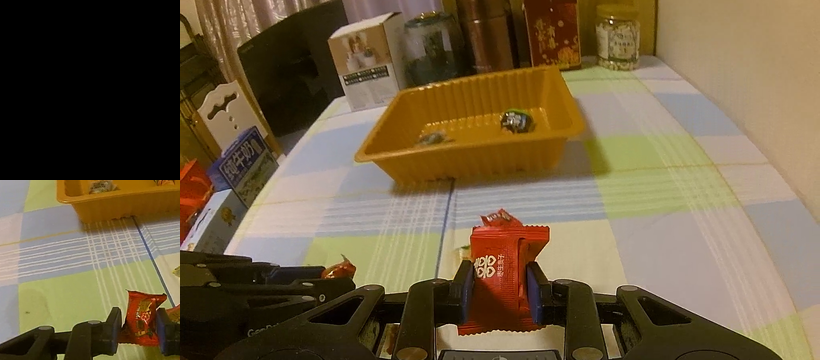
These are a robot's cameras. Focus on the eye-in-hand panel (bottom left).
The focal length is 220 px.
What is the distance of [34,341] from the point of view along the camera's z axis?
9.2cm

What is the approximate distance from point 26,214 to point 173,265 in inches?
9.87

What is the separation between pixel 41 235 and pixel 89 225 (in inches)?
2.92

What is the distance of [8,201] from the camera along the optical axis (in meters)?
0.395

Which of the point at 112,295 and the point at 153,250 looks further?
the point at 153,250

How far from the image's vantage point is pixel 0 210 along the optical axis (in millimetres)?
381

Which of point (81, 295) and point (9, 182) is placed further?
point (9, 182)

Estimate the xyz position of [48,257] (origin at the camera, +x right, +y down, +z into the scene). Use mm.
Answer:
(-57, -17, 303)

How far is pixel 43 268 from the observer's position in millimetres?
291

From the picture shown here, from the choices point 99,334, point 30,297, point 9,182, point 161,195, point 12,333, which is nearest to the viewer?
point 99,334

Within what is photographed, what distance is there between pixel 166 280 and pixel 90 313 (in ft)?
0.331

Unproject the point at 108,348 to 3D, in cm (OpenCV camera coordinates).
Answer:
(0.7, 3.6, 9.9)

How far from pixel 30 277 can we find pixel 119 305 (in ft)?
0.388

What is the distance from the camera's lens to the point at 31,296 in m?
0.266

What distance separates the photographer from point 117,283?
10.53 inches

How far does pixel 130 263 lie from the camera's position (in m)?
0.286

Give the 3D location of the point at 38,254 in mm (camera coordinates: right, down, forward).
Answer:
(-72, -21, 307)

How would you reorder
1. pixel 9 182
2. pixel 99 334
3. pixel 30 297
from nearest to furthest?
1. pixel 99 334
2. pixel 30 297
3. pixel 9 182

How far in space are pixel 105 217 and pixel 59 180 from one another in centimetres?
9.0

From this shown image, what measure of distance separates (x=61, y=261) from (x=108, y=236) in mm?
76

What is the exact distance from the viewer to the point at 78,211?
1.014 feet

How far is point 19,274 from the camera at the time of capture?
11.36 inches

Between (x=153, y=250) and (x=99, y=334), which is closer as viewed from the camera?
(x=99, y=334)
